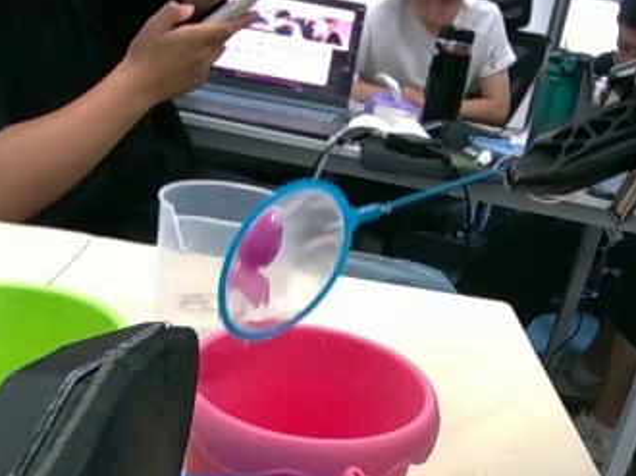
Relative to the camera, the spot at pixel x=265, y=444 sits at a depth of 277 millimeters.
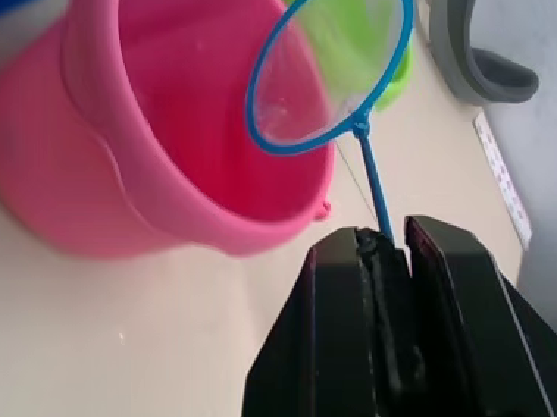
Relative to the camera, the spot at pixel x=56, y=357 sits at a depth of 241 millimeters.
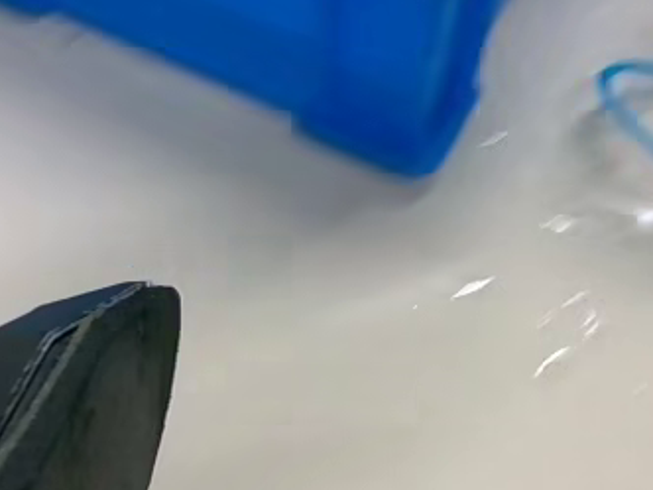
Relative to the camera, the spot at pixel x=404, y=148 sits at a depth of 235 millimeters.
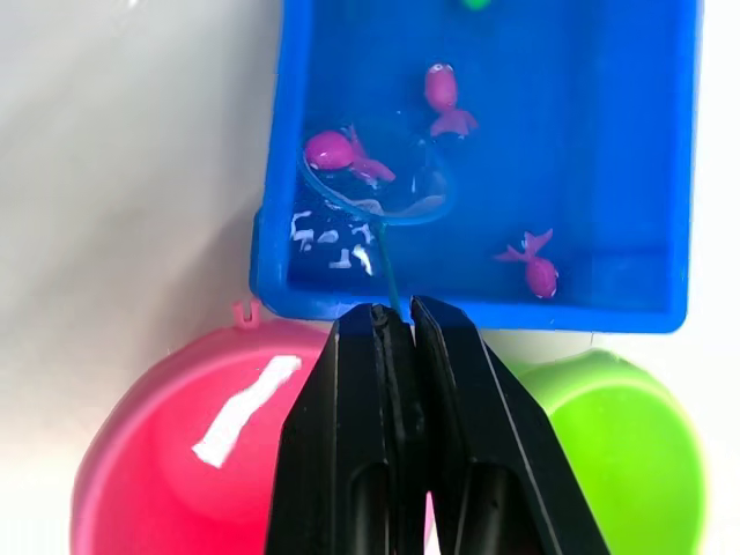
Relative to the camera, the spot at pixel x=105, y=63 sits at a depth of 226 millimeters.
